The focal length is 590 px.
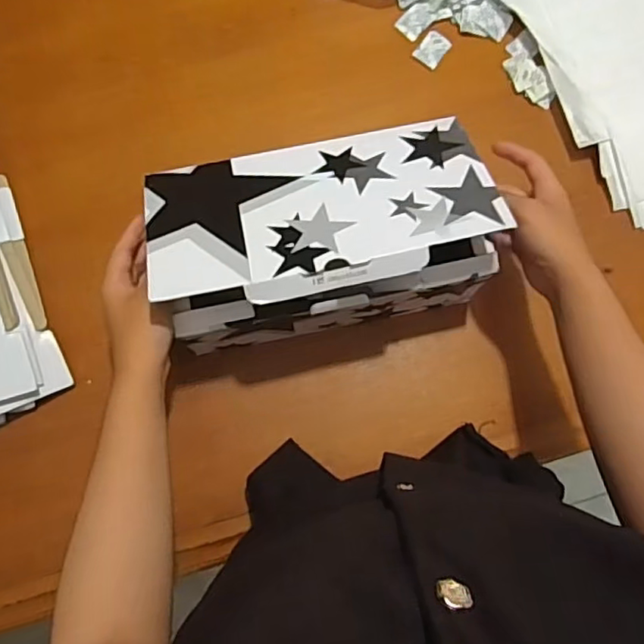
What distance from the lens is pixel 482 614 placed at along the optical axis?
0.237 metres

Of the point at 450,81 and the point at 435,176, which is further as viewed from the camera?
the point at 450,81

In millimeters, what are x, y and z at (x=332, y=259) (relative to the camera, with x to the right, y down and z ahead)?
(8, -46, 438)

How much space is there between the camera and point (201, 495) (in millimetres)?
561

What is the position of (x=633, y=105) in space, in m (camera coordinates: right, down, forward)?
(0.320, -0.222, 0.607)

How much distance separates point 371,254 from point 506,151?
0.570 feet

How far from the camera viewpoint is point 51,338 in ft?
1.855

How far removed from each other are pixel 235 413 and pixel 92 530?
199mm

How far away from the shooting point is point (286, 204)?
478mm

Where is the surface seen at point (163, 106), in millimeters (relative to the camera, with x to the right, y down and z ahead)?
(-169, -230, 631)

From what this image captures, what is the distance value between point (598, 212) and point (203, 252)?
421mm

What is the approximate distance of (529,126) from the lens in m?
0.628

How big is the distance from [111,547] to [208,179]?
0.965ft

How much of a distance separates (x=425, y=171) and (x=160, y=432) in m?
0.295

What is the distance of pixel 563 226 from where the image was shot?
1.496ft

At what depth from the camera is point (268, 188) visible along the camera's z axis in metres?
0.492

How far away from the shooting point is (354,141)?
0.515 m

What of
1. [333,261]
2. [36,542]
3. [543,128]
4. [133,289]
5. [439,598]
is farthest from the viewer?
[543,128]

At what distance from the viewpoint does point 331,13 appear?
65.5cm

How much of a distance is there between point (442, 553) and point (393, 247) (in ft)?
0.777

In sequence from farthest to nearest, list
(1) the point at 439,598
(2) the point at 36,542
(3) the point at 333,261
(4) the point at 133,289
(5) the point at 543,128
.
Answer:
1. (5) the point at 543,128
2. (2) the point at 36,542
3. (4) the point at 133,289
4. (3) the point at 333,261
5. (1) the point at 439,598

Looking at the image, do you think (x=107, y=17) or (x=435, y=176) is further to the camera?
(x=107, y=17)

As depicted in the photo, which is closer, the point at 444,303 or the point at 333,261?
the point at 333,261
